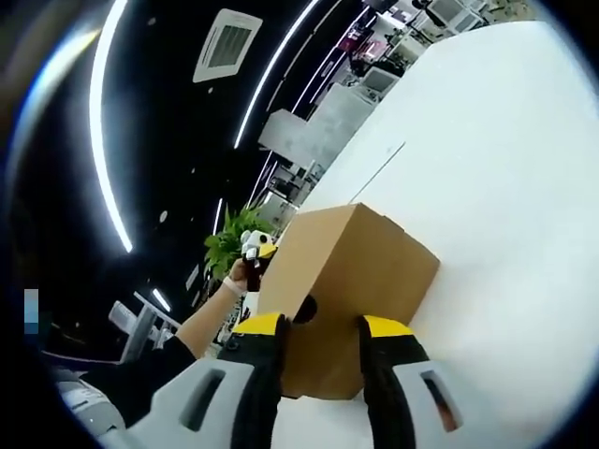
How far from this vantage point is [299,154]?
16.322 ft

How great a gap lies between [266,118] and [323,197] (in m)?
4.88

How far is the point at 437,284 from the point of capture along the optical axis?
0.13 m

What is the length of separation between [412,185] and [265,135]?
17.883 ft

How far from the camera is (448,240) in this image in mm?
144

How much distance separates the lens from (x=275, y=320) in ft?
0.33

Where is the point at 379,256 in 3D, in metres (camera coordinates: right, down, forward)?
(0.041, 0.018, 0.117)

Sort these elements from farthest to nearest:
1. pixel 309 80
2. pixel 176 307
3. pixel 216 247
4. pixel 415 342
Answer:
pixel 309 80 > pixel 176 307 > pixel 216 247 > pixel 415 342

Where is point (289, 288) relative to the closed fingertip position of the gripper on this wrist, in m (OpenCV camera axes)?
(-0.029, -0.011, 0.008)

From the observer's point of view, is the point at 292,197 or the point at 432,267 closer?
the point at 432,267

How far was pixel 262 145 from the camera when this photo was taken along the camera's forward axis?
498.2cm

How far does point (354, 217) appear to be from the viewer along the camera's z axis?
110mm

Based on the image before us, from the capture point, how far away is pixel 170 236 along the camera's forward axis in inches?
113.91

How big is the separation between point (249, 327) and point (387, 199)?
262 millimetres

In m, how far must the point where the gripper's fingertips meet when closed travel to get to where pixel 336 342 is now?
0.03

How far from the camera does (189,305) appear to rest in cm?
398.3

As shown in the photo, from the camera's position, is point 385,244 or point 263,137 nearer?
point 385,244

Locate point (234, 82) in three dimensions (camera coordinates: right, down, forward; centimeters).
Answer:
(-126.9, -230.7, 231.7)

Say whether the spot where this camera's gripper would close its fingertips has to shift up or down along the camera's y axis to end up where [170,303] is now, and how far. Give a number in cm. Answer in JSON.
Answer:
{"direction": "down", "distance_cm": 163.4}

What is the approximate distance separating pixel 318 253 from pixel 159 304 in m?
4.33

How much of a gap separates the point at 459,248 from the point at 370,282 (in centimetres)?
8.7

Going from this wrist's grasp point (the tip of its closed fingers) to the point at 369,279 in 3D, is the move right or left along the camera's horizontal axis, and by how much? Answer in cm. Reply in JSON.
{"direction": "right", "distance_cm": 2.3}

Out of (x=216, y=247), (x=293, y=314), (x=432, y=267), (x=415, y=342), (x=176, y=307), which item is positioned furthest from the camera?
(x=176, y=307)

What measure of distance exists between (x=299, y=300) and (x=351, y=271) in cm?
3.5

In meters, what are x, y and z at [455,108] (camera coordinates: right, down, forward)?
(0.214, -0.179, 0.199)

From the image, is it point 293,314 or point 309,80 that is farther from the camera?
point 309,80

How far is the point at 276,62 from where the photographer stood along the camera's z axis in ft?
10.04
